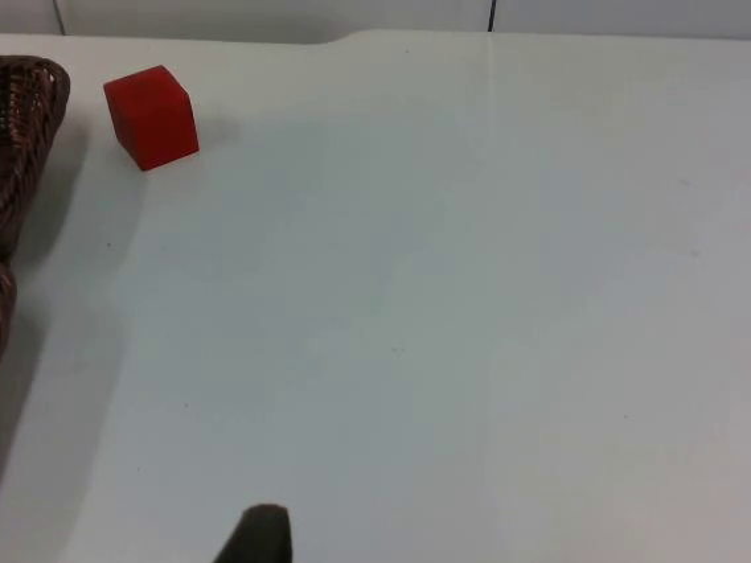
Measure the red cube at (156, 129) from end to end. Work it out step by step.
Physical size ~ 6.6 cm
Opposite edges: (138, 73), (167, 161)
Size in the image = sqrt((167 - 138)**2 + (161 - 73)**2) = 93 px
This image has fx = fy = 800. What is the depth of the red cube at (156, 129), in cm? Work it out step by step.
Distance from the camera = focal length * physical size / size in the image = 800 * 6.6 / 93 = 56.8 cm
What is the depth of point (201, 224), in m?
0.570
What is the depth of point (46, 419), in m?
0.464
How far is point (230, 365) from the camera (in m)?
0.487
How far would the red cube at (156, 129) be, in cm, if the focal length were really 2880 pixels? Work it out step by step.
Distance from the camera = focal length * physical size / size in the image = 2880 * 6.6 / 93 = 204.4 cm
